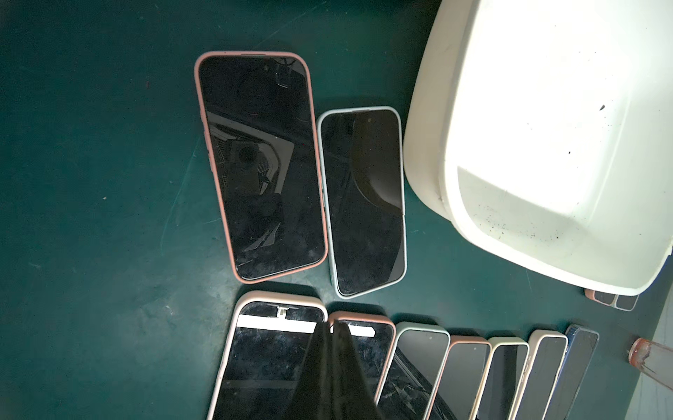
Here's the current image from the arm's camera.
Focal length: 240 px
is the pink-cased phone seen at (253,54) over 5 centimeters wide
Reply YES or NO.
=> YES
